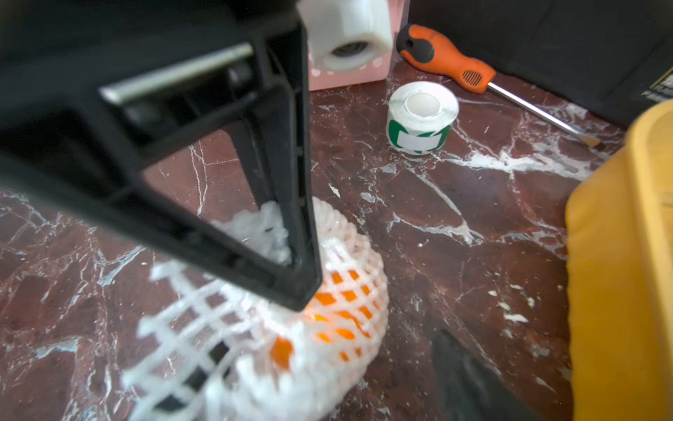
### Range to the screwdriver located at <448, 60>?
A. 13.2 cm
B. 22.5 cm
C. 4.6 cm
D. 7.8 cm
B

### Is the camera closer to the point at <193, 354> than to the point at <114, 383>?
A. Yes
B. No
A

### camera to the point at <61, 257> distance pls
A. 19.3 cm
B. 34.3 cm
A

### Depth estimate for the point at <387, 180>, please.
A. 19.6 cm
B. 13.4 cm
A

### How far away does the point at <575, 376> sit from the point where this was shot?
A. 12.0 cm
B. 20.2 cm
A

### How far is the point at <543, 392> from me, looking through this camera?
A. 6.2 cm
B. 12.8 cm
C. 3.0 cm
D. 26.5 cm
B

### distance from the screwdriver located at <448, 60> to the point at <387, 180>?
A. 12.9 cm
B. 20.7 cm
A

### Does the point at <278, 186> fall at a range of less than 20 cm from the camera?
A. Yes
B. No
A

